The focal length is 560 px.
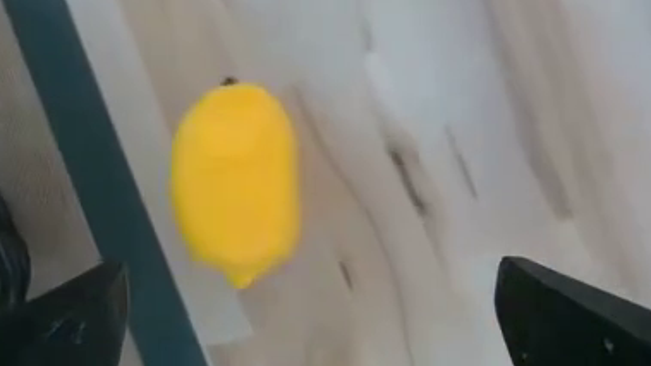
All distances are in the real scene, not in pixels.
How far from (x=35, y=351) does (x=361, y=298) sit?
16.7cm

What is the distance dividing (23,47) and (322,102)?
0.13 meters

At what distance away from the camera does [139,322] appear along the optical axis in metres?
0.23

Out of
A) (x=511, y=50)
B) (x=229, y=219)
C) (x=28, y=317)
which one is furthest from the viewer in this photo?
(x=511, y=50)

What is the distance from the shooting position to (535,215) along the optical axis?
0.22 metres

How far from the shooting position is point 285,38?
0.22m

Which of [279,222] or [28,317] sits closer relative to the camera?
[28,317]

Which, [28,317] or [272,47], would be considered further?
[272,47]

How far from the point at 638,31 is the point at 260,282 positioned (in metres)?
0.17

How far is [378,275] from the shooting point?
0.733 ft

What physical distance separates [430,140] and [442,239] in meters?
0.04

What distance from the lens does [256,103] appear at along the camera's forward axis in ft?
0.63

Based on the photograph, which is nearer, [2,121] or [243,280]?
[243,280]

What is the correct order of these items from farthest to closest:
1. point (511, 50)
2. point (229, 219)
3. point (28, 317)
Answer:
point (511, 50)
point (229, 219)
point (28, 317)

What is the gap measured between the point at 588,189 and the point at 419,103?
0.228ft

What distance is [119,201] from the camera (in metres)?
0.23

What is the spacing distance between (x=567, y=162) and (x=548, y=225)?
2.5 cm

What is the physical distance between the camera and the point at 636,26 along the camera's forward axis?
0.706 feet

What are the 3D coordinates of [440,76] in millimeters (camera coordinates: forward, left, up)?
(218, -43, 40)

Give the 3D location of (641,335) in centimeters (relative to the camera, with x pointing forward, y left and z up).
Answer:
(7.9, -4.2, -2.0)

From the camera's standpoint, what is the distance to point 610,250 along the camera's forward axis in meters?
0.22

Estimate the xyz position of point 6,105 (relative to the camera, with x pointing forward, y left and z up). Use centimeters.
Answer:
(22.4, 13.7, 3.3)

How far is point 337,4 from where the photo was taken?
0.22m
